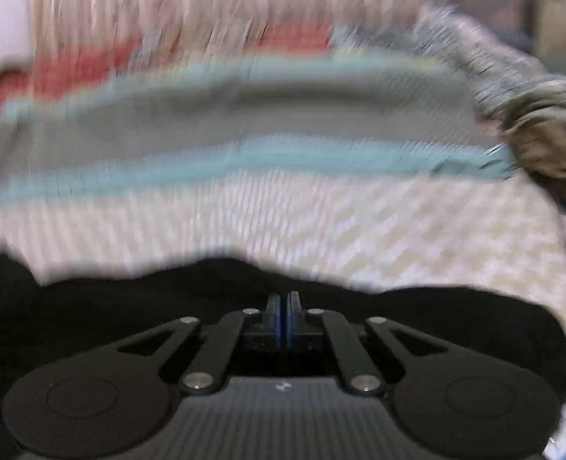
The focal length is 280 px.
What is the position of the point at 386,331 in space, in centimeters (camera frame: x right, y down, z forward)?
(3.2, 3.1, 7.9)

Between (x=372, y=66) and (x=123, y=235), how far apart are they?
0.501m

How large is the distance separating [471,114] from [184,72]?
22.06 inches

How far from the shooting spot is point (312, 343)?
8.7 centimetres

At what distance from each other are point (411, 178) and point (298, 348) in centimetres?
23.0

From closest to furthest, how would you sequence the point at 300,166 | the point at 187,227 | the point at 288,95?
the point at 187,227 → the point at 300,166 → the point at 288,95

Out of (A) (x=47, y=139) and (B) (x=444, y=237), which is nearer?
(B) (x=444, y=237)

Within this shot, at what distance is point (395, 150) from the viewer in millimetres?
308

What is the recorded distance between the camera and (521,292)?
139 millimetres

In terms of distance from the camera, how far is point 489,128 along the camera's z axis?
0.346 metres

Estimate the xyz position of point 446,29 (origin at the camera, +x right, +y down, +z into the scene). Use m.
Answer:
(0.539, -0.664, 0.647)

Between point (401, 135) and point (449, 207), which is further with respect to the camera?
point (401, 135)

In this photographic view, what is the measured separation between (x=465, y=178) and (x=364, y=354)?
26.6 centimetres

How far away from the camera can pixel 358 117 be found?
39.8 cm

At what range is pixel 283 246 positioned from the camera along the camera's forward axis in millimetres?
203

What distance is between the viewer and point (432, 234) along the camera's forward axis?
197 mm

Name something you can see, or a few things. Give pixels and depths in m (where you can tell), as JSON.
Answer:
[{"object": "bed", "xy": [326, 223], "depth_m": 0.218}, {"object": "black pants", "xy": [98, 311]}]

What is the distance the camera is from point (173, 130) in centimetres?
43.6
